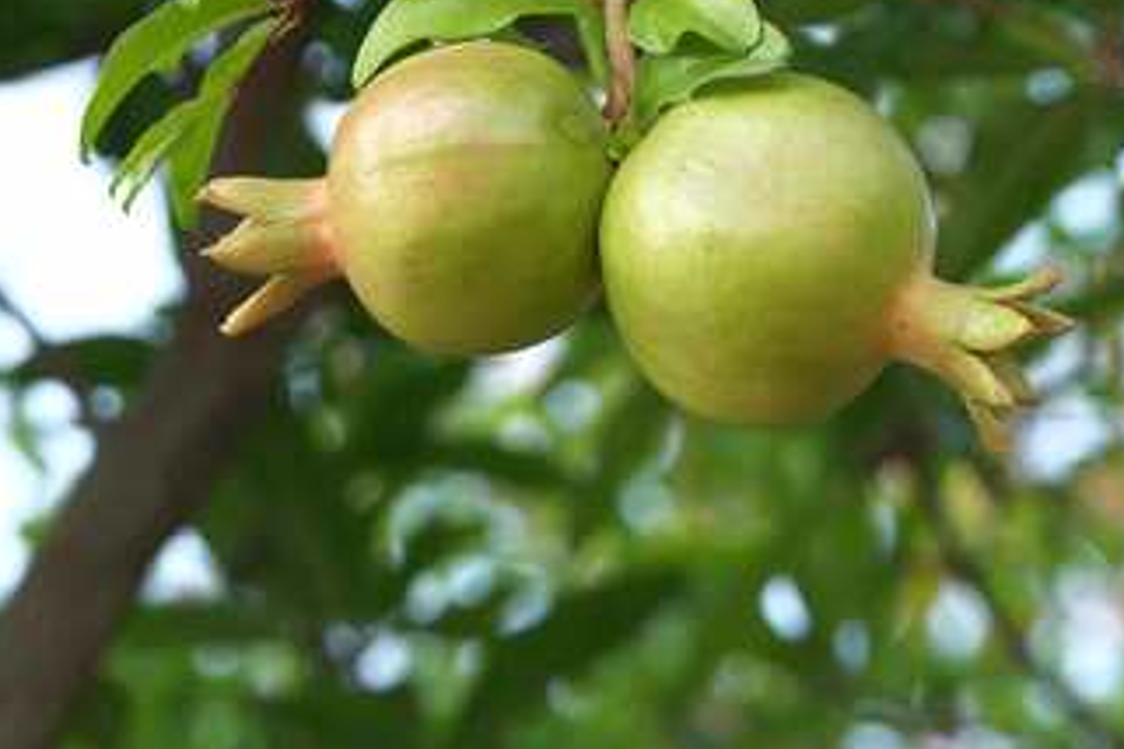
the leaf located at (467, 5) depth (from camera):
82 cm.
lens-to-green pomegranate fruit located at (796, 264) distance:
78 cm.
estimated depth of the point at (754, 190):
78 cm.
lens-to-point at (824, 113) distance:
79 cm.
